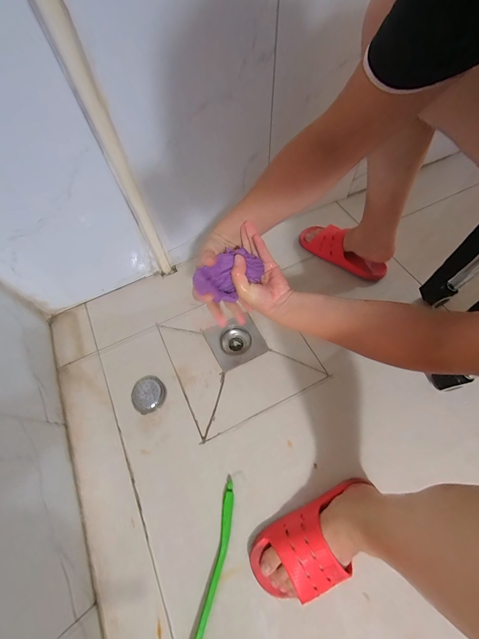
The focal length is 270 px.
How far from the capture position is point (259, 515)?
1.573ft

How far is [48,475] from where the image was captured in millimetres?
498

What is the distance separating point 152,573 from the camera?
0.453m

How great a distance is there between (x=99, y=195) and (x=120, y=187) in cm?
4.7

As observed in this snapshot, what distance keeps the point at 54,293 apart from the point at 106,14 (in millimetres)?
522

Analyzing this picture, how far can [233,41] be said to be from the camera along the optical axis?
1.401 ft

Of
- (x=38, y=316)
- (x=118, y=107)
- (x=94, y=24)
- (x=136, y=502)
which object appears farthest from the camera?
(x=38, y=316)

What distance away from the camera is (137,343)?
2.164 ft

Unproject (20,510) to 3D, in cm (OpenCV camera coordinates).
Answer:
(-31.7, 27.8, 38.6)

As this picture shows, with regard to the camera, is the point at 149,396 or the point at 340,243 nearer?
the point at 149,396

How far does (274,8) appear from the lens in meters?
0.416

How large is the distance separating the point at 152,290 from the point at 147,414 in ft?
1.079

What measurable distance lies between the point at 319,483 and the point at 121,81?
0.758 metres

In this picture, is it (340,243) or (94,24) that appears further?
(340,243)

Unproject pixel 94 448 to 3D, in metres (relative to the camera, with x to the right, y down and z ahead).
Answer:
(-0.293, 0.260, 0.537)

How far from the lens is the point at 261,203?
0.412 meters

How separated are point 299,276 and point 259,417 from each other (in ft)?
1.271

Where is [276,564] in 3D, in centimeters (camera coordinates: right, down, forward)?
(6.0, 39.3, 42.6)

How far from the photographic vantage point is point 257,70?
476 millimetres

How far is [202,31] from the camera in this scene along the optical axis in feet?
1.319

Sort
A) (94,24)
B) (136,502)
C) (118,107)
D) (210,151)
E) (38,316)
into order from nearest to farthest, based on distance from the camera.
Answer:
(94,24) → (118,107) → (136,502) → (210,151) → (38,316)

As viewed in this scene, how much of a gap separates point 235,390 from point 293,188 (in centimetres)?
41.1
